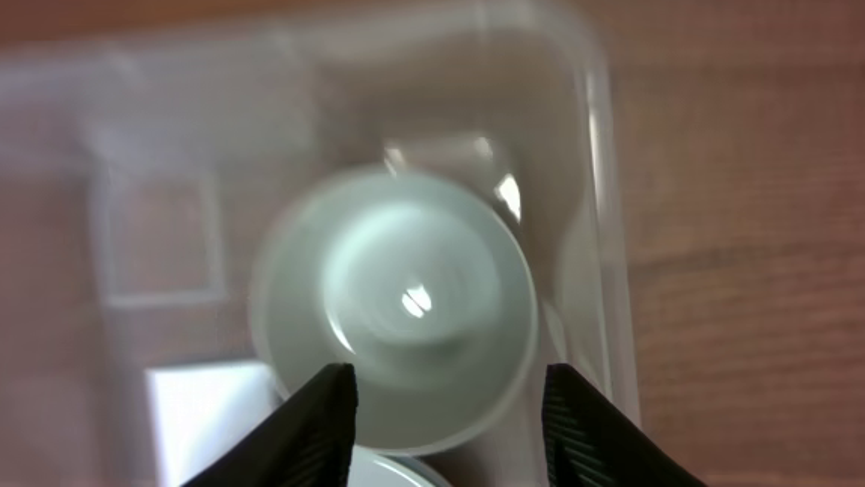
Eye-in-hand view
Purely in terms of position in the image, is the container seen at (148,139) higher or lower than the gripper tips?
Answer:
higher
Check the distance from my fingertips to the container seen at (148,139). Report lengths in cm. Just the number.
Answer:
26.9
